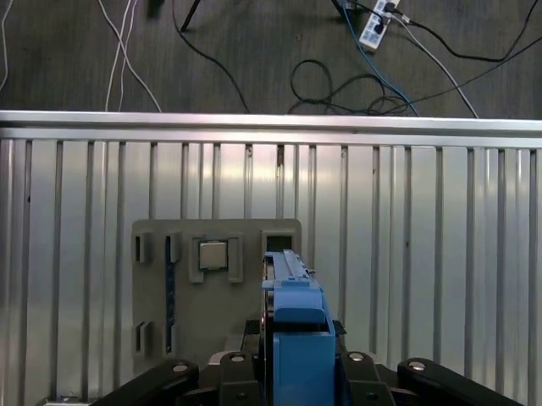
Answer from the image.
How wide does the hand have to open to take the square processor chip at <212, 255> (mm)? Roughly 32 millimetres
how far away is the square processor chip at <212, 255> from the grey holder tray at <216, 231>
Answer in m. Roughly 0.029 metres
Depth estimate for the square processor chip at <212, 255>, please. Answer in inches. Roughly 15.8 inches
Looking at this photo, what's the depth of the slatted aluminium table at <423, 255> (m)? Roughly 0.418 metres
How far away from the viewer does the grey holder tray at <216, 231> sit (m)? Roughly 0.410 metres
